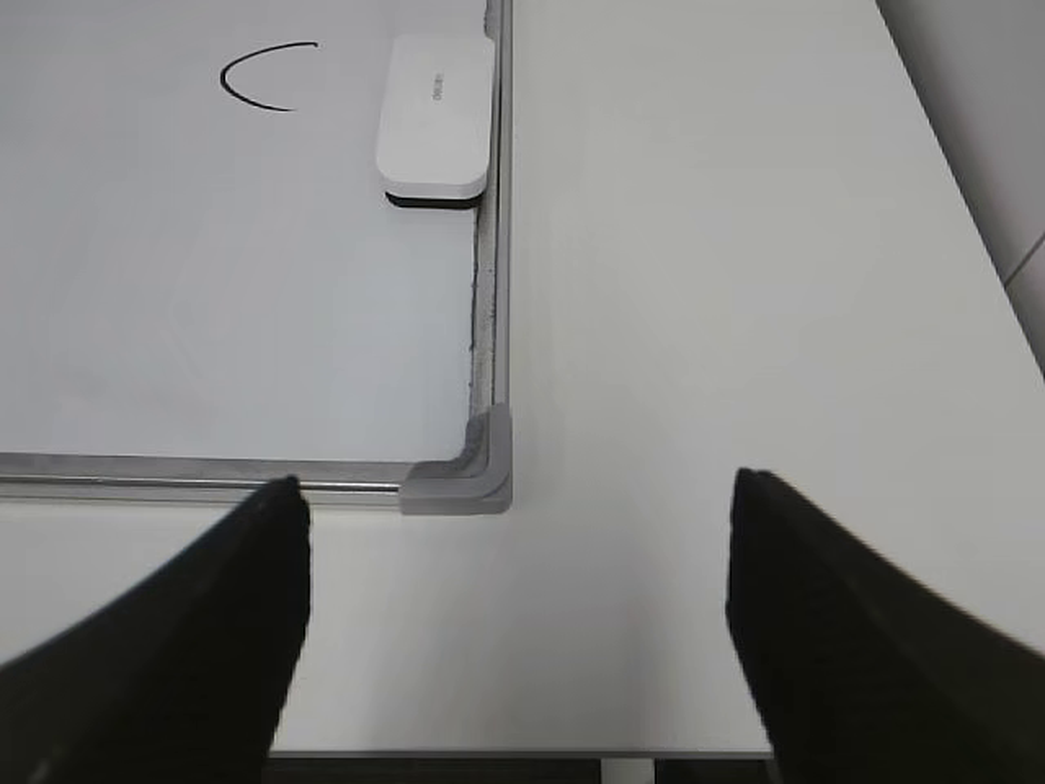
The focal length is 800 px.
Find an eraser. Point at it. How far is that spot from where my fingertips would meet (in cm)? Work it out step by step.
Where the fingertips would meet: at (518, 530), depth ≈ 12.1 cm
Eraser: at (436, 113), depth ≈ 45.4 cm
Forward = object depth - fingertip depth = 45.4 - 12.1 = 33.3 cm
Right of the fingertips ≈ -4.9 cm
Down from the fingertips ≈ -16.6 cm
Total distance = sqrt(forward^2 + right^2 + down^2) = sqrt(33.3^2 + (-4.9)^2 + (-16.6)^2) = 37.5 cm
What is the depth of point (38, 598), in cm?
31.7
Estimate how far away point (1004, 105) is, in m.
0.470
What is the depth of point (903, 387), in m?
0.392
